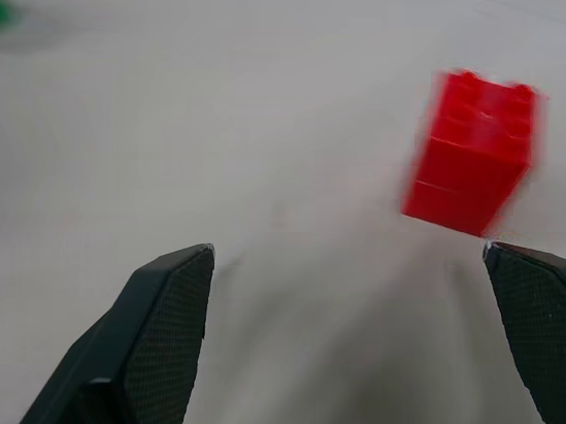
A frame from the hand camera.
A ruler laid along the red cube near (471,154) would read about 1.8 inches.
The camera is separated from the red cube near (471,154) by 4.3 inches.
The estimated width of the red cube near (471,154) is 1.1 inches.
